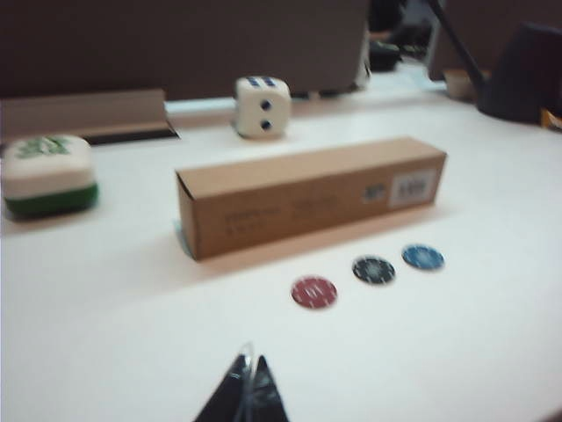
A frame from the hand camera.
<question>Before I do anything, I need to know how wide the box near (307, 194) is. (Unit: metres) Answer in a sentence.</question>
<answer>To fit around the box near (307, 194), the fingers should spread 0.085 metres.</answer>
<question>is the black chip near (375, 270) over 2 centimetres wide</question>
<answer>yes</answer>
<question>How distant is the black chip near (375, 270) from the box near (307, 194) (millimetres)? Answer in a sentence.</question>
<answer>The estimated distance from the black chip near (375, 270) to the box near (307, 194) is 95 millimetres.</answer>
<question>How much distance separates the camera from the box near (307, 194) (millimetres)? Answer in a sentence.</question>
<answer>The camera is separated from the box near (307, 194) by 386 millimetres.</answer>
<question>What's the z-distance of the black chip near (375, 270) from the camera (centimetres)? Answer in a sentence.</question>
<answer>The camera is separated from the black chip near (375, 270) by 36.5 centimetres.</answer>
